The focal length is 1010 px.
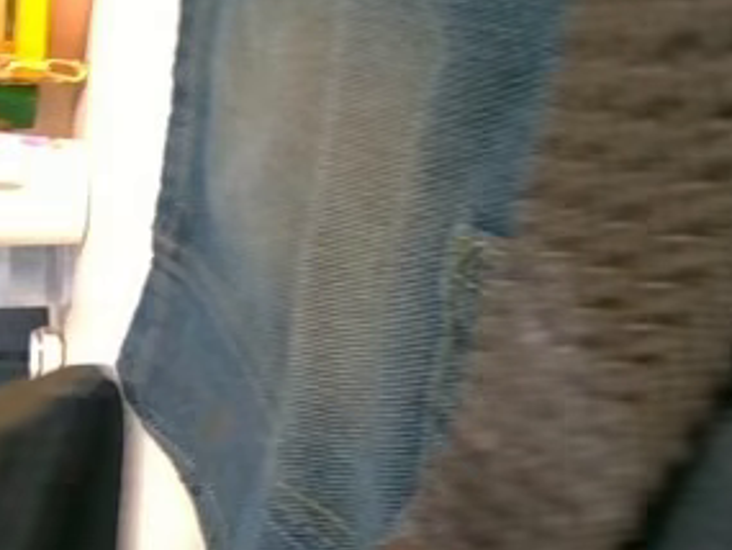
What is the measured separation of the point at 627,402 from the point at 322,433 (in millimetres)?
122

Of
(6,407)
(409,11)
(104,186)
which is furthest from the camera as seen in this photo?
(104,186)

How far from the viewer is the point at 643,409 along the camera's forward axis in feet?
0.275

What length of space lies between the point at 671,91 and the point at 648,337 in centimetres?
2.0

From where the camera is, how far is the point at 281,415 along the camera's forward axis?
23.0cm

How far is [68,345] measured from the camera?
69.8cm

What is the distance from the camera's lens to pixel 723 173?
0.079m

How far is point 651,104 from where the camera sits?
0.264ft

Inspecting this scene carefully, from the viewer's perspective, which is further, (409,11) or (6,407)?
(409,11)

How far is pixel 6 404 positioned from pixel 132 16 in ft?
1.451

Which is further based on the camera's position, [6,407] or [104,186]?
[104,186]

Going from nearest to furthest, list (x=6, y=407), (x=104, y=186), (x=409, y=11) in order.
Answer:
1. (x=6, y=407)
2. (x=409, y=11)
3. (x=104, y=186)

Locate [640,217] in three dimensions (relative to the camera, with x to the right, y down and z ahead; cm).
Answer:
(2.2, -0.5, 8.2)

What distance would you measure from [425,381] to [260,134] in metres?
0.127

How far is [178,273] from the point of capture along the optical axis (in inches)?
14.14

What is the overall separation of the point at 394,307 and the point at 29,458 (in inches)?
4.22

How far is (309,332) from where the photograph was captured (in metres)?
0.211

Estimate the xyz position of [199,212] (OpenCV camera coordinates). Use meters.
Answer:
(-0.057, -0.021, 0.340)

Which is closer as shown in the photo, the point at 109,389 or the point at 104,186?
the point at 109,389

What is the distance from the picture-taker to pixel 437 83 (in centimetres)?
15.7

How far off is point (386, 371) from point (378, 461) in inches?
0.68

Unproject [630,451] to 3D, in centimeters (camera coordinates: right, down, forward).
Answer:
(2.2, 1.5, 8.4)

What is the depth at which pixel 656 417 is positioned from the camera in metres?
0.083
